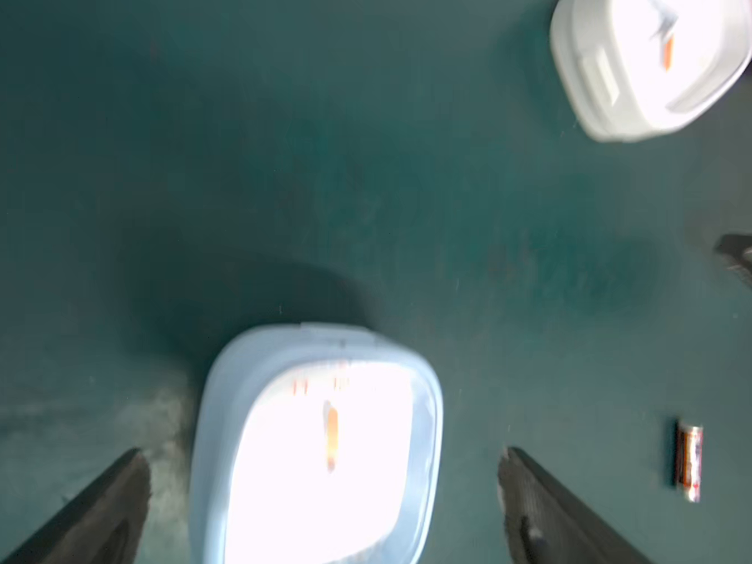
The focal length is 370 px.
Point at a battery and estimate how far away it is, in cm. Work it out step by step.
Position in the image: (689, 434)
Edge pixels: (686, 498), (690, 424)
Span in the image = √((690 − 686)² + (498 − 424)²) = 74 px
True span ≈ 5.1 cm
Distance = focal length × true span / span in the image = 370 × 5.1 / 74 = 25.5 cm
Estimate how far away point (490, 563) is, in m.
0.205
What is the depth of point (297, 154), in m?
0.157
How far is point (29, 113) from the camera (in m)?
0.123
